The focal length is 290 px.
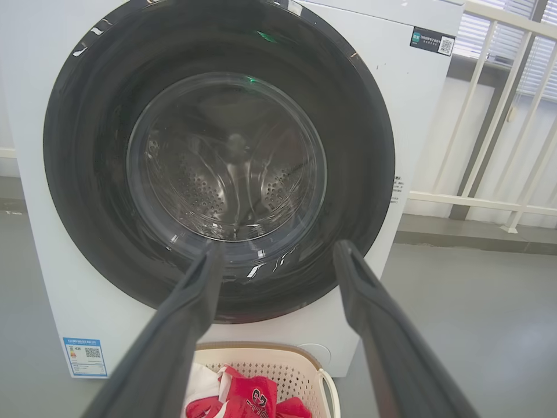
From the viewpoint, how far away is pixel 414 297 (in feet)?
3.10

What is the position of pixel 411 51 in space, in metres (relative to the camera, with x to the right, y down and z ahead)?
(0.178, -0.211, 0.371)

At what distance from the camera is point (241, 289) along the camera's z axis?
45.4 cm

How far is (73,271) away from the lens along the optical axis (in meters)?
0.44

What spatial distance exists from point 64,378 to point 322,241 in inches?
22.77

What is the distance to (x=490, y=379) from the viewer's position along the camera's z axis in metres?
0.67

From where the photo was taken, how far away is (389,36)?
362 millimetres

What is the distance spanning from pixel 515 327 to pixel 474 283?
227 mm

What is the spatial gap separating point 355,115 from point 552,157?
64.77 inches

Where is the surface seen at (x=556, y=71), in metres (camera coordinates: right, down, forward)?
(1.239, -0.614, 1.190)

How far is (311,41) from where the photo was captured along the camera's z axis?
32.0 centimetres

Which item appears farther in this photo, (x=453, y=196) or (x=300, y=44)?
(x=453, y=196)

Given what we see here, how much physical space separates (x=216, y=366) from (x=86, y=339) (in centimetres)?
23.6

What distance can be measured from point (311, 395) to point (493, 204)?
4.991 feet

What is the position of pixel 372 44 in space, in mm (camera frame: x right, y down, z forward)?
(123, -214, 362)

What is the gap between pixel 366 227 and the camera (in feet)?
1.37

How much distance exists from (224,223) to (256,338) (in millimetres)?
227

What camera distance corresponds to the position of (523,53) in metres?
1.13

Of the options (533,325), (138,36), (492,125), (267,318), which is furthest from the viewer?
(492,125)

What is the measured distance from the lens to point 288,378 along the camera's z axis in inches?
21.12

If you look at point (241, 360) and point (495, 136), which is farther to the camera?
point (495, 136)

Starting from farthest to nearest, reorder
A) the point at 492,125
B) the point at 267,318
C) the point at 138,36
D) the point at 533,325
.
the point at 492,125 > the point at 533,325 > the point at 267,318 > the point at 138,36
